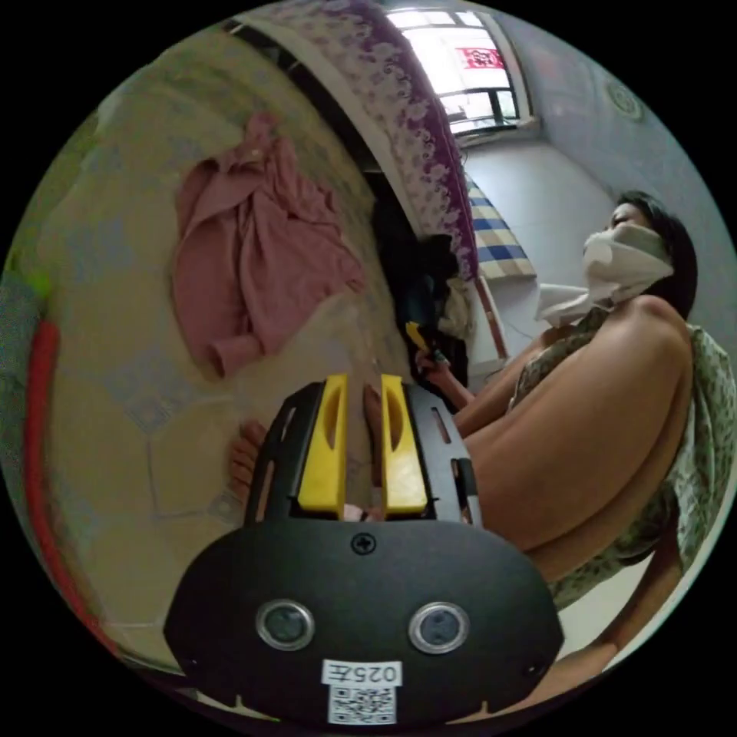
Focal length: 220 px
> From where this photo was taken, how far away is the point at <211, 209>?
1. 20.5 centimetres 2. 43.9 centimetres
1. 20.5 centimetres
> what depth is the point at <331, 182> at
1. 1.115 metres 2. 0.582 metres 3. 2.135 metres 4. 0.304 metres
2. 0.582 metres
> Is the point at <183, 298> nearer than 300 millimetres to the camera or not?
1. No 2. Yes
2. Yes
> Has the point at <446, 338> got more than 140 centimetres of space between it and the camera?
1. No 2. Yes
1. No
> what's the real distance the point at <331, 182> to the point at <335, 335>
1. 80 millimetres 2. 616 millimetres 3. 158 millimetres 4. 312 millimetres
2. 616 millimetres
